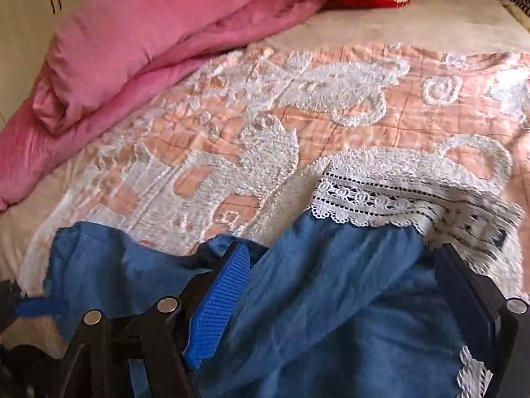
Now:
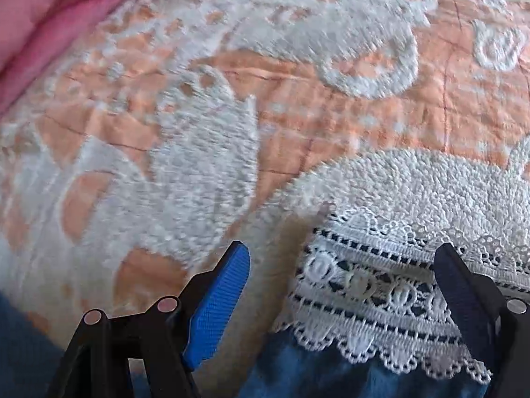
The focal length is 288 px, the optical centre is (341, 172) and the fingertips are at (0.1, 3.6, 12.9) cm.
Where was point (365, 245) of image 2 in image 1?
[345, 177]
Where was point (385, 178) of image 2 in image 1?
[360, 159]
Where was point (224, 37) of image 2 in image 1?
[275, 100]
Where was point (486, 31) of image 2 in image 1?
[429, 82]
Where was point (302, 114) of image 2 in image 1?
[320, 136]
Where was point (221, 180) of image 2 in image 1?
[280, 163]
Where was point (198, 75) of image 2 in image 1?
[264, 119]
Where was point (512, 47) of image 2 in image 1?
[452, 89]
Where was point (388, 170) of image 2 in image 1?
[362, 155]
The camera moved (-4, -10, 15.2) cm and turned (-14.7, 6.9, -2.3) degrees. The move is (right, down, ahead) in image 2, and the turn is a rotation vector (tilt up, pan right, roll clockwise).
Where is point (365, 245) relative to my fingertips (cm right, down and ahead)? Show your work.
In image 1: (345, 177)
Lens distortion: small
Without the rotation = (345, 177) rotated by (14.7, -6.9, 2.3) degrees = (311, 101)
Parallax in y = 101 − 245 = -144 px
Pixels from centre = 101 − 172 = -71 px
Depth = (focal length × move down − pixels from centre × move ahead) / parallax = (288 × (-10) − (-71) × 15.2) / (-144) = (-2880 − (-1079.2)) / (-144) = -1800.8 / (-144) = 12.5 cm
Right of the camera = (x − centre x) × depth / focal length = (365 − 341) × 12.5 / 288 = 1.0 cm
Down from the camera = (y − centre y) × depth / focal length = (245 − 172) × 12.5 / 288 = 3.2 cm
Offset = (right, down, depth) − fingertips = (1.0, 3.2, 12.5) − (0.1, 3.6, 12.9) = (0.9, -0.4, -0.4) cm
Between the fingers? yes
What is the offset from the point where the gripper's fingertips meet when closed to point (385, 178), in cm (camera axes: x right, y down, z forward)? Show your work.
In image 1: (360, 159)
Lens distortion: small
Without the rotation = (360, 159) rotated by (14.7, -6.9, 2.3) degrees = (327, 82)
Parallax in y = 82 − 178 = -96 px
Pixels from centre = 82 − 172 = -90 px
Depth = (focal length × move down − pixels from centre × move ahead) / parallax = (288 × (-10) − (-90) × 15.2) / (-96) = (-2880 − (-1368)) / (-96) = -1512 / (-96) = 15.8 cm
Right of the camera = (x − centre x) × depth / focal length = (385 − 341) × 15.8 / 288 = 2.4 cm
Down from the camera = (y − centre y) × depth / focal length = (178 − 172) × 15.8 / 288 = 0.3 cm
Offset = (right, down, depth) − fingertips = (2.4, 0.3, 15.8) − (0.1, 3.6, 12.9) = (2.3, -3.3, 2.9) cm
Between the fingers? no
